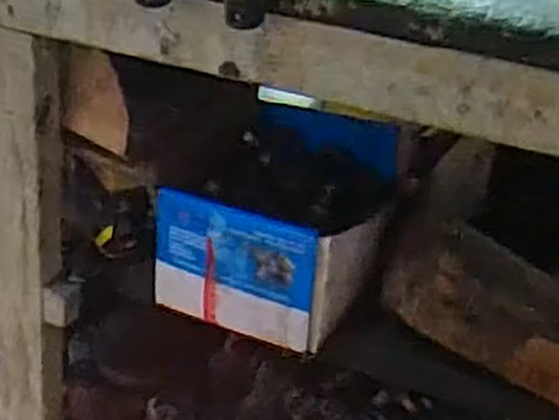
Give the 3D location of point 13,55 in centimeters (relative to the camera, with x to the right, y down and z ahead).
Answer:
(-25.0, -14.5, 82.8)

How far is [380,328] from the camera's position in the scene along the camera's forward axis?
103.9 centimetres

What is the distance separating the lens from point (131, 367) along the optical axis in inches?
48.43

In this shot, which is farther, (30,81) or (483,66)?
(30,81)

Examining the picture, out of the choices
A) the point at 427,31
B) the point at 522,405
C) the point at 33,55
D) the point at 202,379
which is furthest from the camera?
the point at 202,379

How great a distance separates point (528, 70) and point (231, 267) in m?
0.357

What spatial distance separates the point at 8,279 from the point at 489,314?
511 millimetres

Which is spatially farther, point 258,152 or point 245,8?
point 258,152

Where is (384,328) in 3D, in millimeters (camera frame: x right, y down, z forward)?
(124, 140, 1036)

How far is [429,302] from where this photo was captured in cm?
84.3

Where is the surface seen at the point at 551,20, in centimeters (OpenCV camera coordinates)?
(19.1, -13.3, 62.1)

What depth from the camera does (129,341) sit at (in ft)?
4.043

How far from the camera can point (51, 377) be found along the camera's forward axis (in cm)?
100.5

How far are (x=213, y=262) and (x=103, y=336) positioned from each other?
414 millimetres

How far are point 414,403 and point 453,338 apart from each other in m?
0.229

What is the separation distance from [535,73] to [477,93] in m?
0.045

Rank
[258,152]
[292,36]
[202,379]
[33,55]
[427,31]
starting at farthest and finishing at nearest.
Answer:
[202,379], [258,152], [33,55], [292,36], [427,31]

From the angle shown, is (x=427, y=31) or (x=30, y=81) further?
(x=30, y=81)

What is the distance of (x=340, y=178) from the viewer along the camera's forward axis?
973 mm

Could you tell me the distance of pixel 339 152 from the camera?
1.018m

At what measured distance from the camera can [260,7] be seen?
67.0 centimetres

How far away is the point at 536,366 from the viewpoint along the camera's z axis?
2.624 feet

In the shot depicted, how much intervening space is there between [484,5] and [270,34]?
7.03 inches
